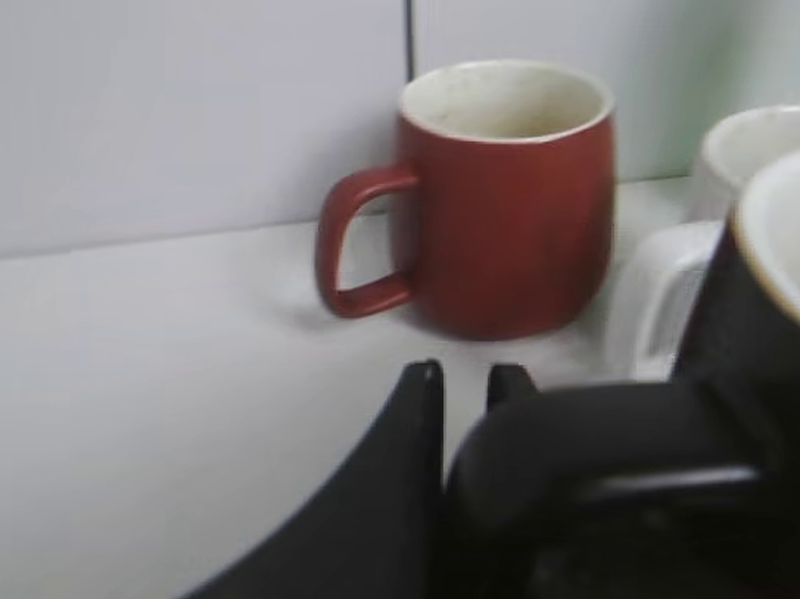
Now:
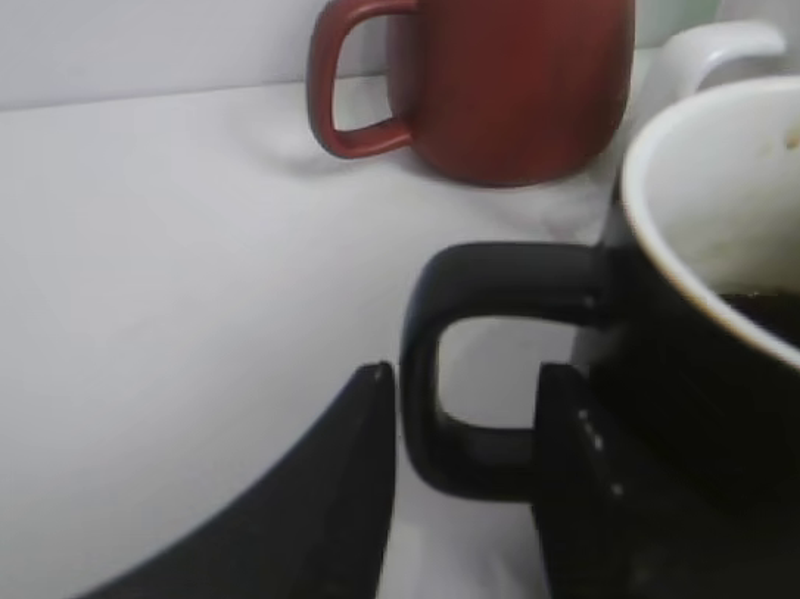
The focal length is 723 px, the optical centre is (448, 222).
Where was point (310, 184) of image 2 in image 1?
[314, 337]
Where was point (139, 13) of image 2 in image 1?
[157, 166]
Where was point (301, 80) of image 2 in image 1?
[306, 219]
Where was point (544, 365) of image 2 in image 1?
on the gripper
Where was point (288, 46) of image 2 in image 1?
[295, 190]
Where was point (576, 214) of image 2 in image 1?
[567, 368]
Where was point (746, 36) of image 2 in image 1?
[712, 239]
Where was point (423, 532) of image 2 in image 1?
out of view
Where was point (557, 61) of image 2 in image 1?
[545, 234]
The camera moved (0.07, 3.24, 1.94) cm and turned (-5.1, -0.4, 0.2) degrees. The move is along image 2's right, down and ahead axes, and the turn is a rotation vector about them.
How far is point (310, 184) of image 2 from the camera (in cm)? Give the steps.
Same point in image 1: (314, 337)
Lens distortion: small
Without the rotation = (314, 337) rotated by (5.1, 0.4, -0.2) degrees = (321, 272)
Parallax in y = 272 − 184 = 88 px
Pixels from centre = 272 − 222 = 50 px
Depth = (focal length × move down − pixels from centre × move ahead) ÷ parallax = (723 × 3.24 − 50 × 1.94) ÷ 88 = (2342.52 − 97) ÷ 88 = 2245.52 ÷ 88 = 25.5 cm
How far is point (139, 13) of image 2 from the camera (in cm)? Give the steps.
Same point in image 1: (157, 166)
Lens distortion: small
Without the rotation = (157, 166) rotated by (5.1, 0.4, -0.2) degrees = (159, 102)
Parallax in y = 102 − 13 = 89 px
Pixels from centre = 102 − 222 = -120 px
Depth = (focal length × move down − pixels from centre × move ahead) ÷ parallax = (723 × 3.24 − (-120) × 1.94) ÷ 89 = (2342.52 − (-232.8)) ÷ 89 = 2575.32 ÷ 89 = 28.9 cm
